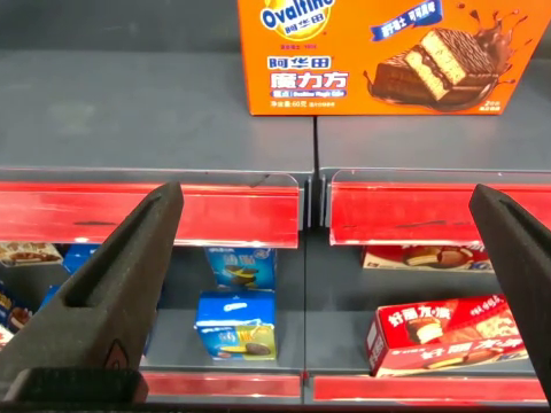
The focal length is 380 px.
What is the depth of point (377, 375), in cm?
53.7
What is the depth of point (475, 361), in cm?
54.1
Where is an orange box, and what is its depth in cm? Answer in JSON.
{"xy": [397, 52], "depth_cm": 23.2}
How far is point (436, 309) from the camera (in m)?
0.499
